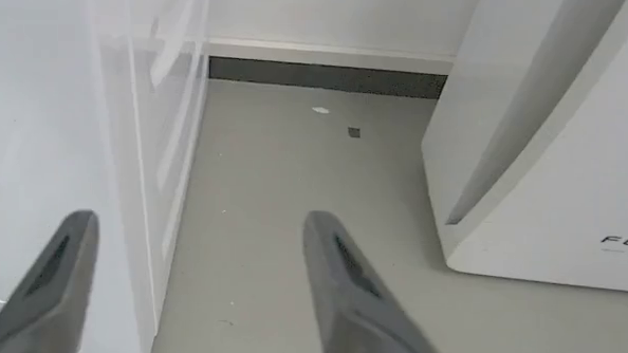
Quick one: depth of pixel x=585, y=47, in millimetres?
441 millimetres
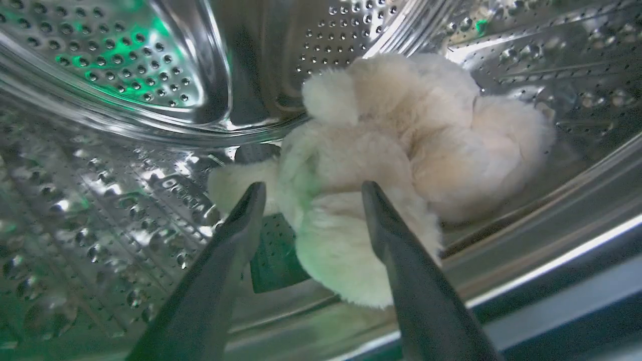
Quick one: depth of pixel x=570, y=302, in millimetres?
92 millimetres
